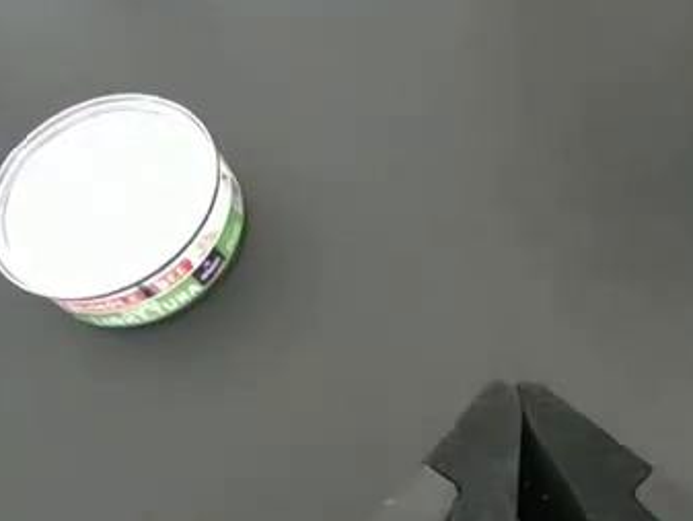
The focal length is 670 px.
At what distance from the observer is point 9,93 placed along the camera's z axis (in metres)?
0.340

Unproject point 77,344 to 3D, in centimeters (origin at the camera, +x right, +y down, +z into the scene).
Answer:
(-10.1, 3.3, 27.2)

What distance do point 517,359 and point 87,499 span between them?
0.157 meters

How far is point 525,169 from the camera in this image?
263mm

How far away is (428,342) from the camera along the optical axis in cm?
24.0

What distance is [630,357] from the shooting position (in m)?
0.221

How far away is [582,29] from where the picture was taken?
0.289 meters

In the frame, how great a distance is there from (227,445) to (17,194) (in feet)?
0.397

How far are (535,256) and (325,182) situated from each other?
3.62 inches

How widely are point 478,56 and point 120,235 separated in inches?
6.51

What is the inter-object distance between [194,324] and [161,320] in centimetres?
1.3

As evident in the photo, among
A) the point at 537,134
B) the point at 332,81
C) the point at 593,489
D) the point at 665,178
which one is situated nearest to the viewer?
the point at 593,489

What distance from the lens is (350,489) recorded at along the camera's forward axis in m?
0.223

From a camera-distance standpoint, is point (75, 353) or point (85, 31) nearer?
point (75, 353)

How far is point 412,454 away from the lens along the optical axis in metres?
0.224

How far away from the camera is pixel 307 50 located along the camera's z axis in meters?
0.316

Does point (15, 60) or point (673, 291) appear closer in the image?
point (673, 291)

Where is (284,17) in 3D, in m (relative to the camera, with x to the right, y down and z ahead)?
(-0.027, -0.114, 0.328)

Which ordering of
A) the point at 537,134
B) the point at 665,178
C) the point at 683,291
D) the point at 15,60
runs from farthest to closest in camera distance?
the point at 15,60 → the point at 537,134 → the point at 665,178 → the point at 683,291

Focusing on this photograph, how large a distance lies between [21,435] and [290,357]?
10.1 cm

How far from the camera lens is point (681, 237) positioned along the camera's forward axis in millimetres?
236

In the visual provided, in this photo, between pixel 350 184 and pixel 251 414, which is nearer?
pixel 251 414

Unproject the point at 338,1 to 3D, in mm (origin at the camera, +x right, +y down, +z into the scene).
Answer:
(-2, -123, 326)
